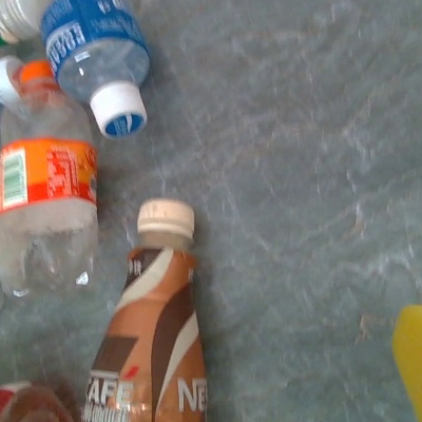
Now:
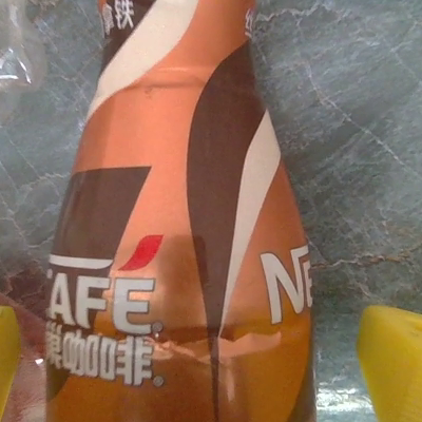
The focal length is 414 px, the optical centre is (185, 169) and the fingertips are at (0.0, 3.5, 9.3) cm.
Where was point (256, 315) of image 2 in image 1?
[172, 407]
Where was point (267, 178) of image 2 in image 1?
[187, 346]
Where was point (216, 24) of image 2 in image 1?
[173, 278]
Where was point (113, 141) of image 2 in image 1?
[125, 324]
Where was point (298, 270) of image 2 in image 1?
[195, 390]
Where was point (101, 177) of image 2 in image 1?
[119, 339]
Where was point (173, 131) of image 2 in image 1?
[149, 323]
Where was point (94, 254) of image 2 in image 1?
[111, 371]
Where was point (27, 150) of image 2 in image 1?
[76, 314]
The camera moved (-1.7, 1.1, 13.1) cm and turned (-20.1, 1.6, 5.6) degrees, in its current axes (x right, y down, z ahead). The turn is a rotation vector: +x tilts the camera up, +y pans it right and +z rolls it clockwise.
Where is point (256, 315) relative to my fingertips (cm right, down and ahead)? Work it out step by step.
Match in image 1: (172, 407)
Lens distortion: small
With the camera's turn undone = (172, 407) rotated by (20.1, -1.6, -5.6) degrees = (176, 241)
Shift in x = 176 − 256 = -80 px
Pixels from centre = 176 − 185 = -9 px
Depth = (focal length × move right − pixels from centre × move ahead) ÷ shift = (414 × (-1.7) − (-9) × 13.1) ÷ (-80) = (-703.8 − (-117.9)) ÷ (-80) = -585.9 ÷ (-80) = 7.3 cm
Right of the camera = (x − centre x) × depth ÷ focal length = (256 − 185) × 7.3 ÷ 414 = 1.3 cm
Down from the camera = (y − centre y) × depth ÷ focal length = (315 − 169) × 7.3 ÷ 414 = 2.6 cm
From the fingertips = (right, down, depth) − fingertips = (1.3, 2.6, 7.3) − (0.0, 3.5, 9.3) = (1.3, -0.9, -2.0) cm
Between the fingers? maybe
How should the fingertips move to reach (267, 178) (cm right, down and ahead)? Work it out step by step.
Match in image 1: (187, 346)
Lens distortion: small
With the camera's turn undone = (187, 346) rotated by (20.1, -1.6, -5.6) degrees = (185, 191)
Shift in x = 185 − 267 = -82 px
Pixels from centre = 185 − 185 = 0 px
Depth = (focal length × move right − pixels from centre × move ahead) ÷ shift = (414 × (-1.7) − 0 × 13.1) ÷ (-82) = (-703.8 − 0) ÷ (-82) = -703.8 ÷ (-82) = 8.6 cm
Right of the camera = (x − centre x) × depth ÷ focal length = (267 − 185) × 8.6 ÷ 414 = 1.7 cm
Down from the camera = (y − centre y) × depth ÷ focal length = (178 − 169) × 8.6 ÷ 414 = 0.2 cm
From the fingertips = (right, down, depth) − fingertips = (1.7, 0.2, 8.6) − (0.0, 3.5, 9.3) = (1.7, -3.3, -0.7) cm
Between the fingers? no
